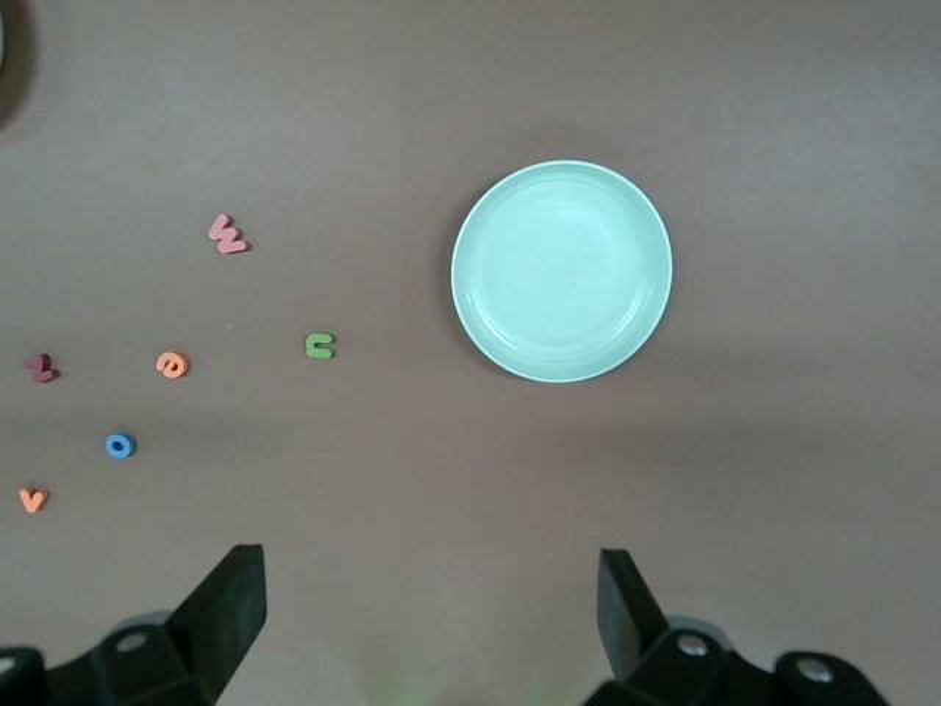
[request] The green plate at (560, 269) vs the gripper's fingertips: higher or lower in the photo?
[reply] The green plate at (560, 269) is higher in the photo.
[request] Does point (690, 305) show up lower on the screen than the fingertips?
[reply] No.
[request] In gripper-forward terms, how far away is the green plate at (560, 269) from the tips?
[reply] For the fingertips to be even with the green plate, the arm must advance 38 centimetres.
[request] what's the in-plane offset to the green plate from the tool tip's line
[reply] The in-plane displacement between the gripper axis and the green plate amounts to 9 centimetres to the right and 10 centimetres up.
